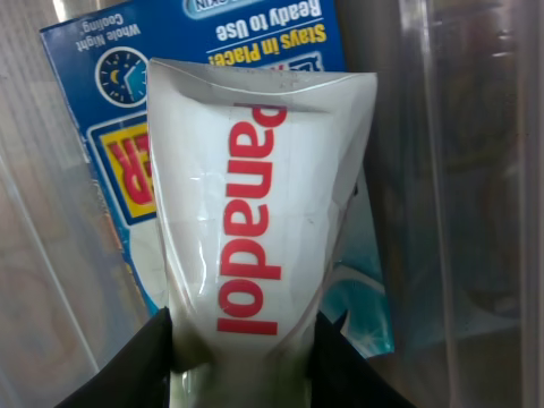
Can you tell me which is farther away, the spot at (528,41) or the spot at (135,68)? The spot at (528,41) is more distant.
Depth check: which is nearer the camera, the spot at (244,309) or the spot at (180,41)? The spot at (244,309) is closer to the camera.
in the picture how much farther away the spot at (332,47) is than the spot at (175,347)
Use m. Roughly 0.052 meters.
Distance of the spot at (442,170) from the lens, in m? Looks like 0.187 meters.
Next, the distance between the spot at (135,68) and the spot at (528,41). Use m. Roughly 0.171 meters.
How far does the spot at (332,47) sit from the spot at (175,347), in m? I get 0.112 meters.
